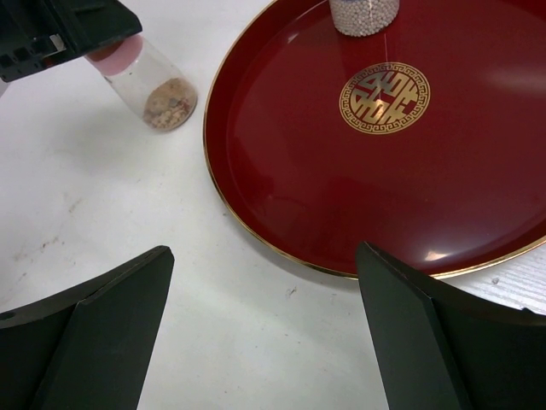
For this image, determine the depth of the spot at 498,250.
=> About 19.4 cm.
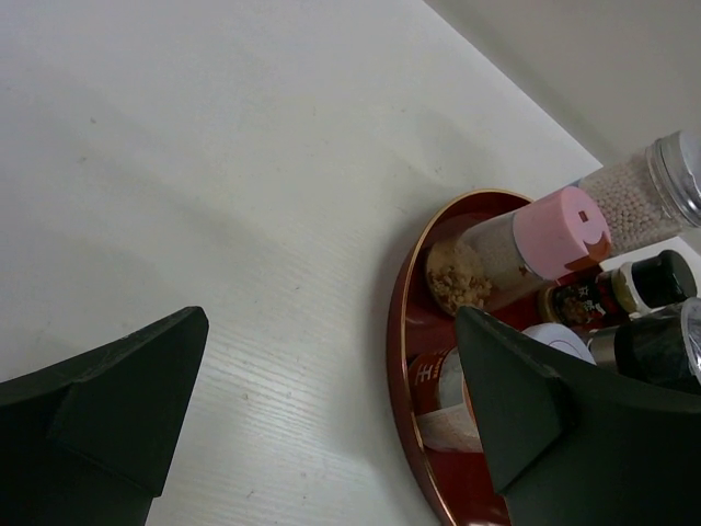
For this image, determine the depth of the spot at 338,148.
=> About 31.3 cm.
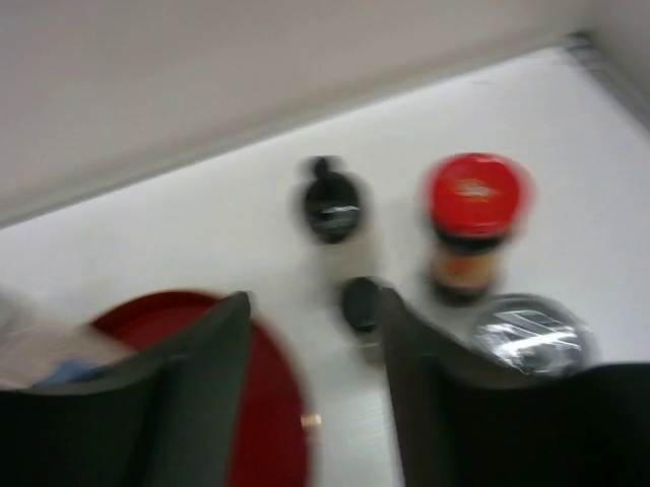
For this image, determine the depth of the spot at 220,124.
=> About 51.9 cm.
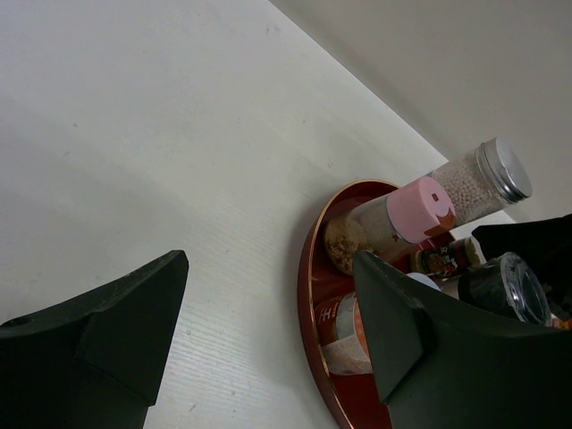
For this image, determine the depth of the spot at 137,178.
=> About 25.6 cm.
